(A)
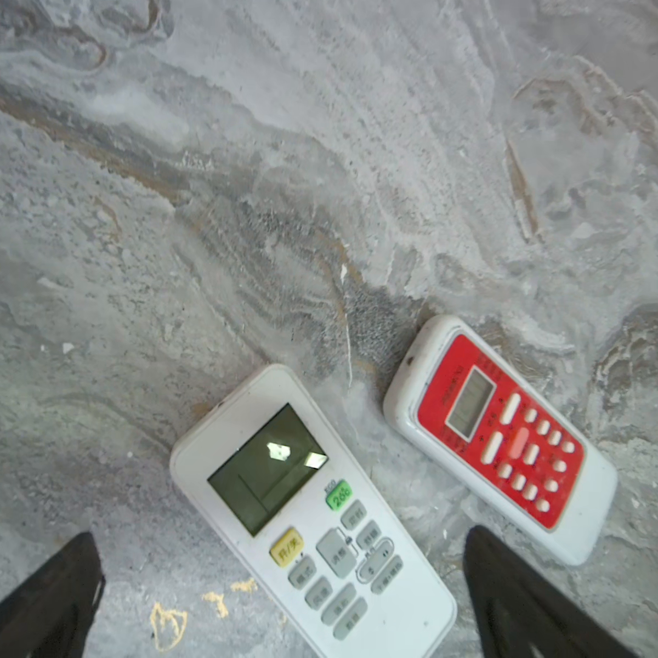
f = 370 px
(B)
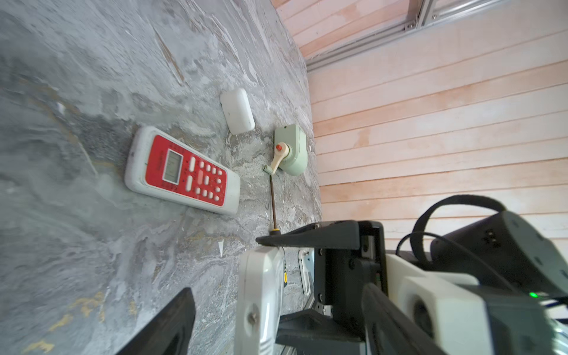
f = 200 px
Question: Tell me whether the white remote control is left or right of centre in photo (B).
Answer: left

